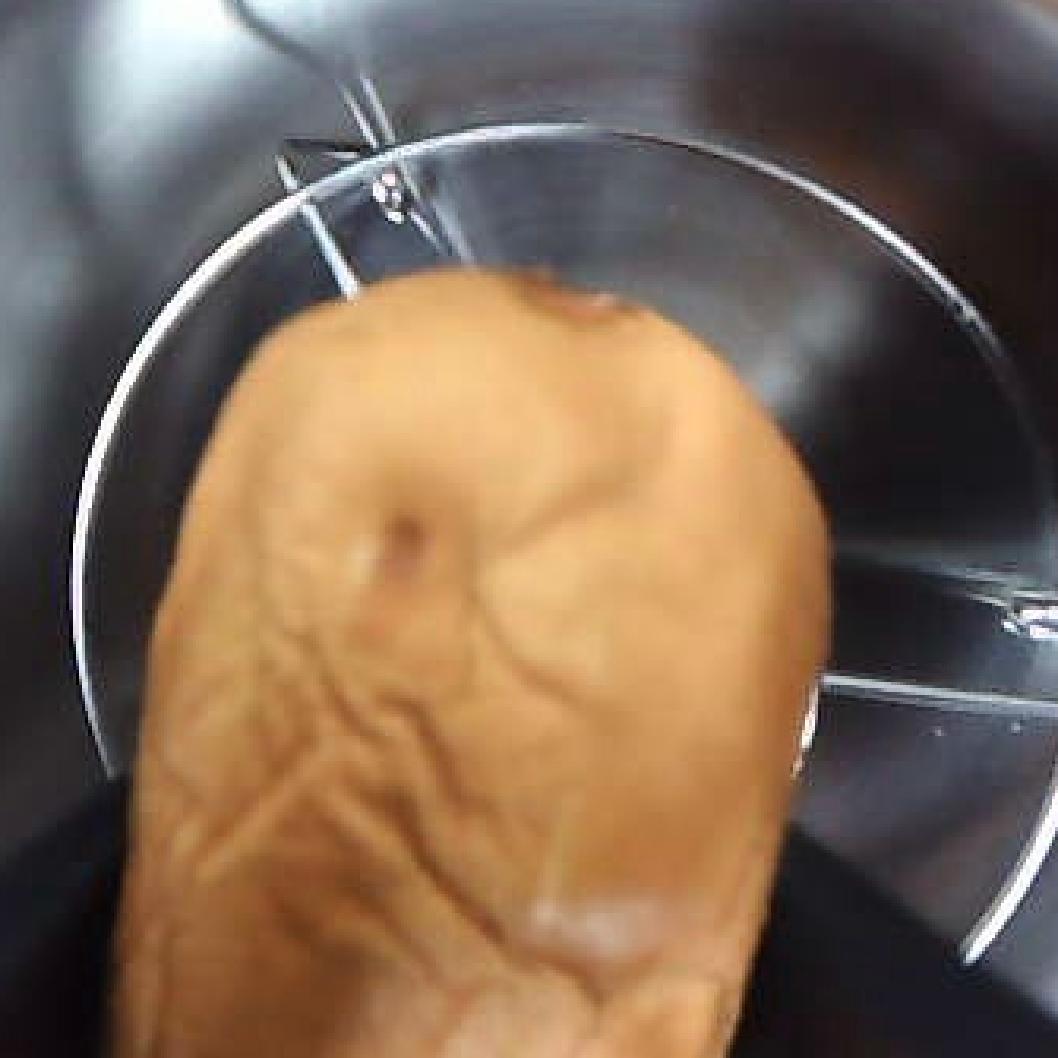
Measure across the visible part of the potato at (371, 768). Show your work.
Real size ≈ 4.0 cm
Edge pixels: (141, 733), (784, 832)
Apparent size = √((784 − 141)² + (832 − 733)²) = 651 px
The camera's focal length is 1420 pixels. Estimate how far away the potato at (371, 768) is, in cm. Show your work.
Depth = focal length × real size / apparent size = 1420 × 4.0 / 651 = 8.7 cm
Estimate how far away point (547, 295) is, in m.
0.090
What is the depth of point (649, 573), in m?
0.082
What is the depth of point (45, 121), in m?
0.147
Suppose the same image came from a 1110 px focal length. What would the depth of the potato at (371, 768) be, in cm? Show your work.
Depth = focal length × real size / apparent size = 1110 × 4.0 / 651 = 6.8 cm
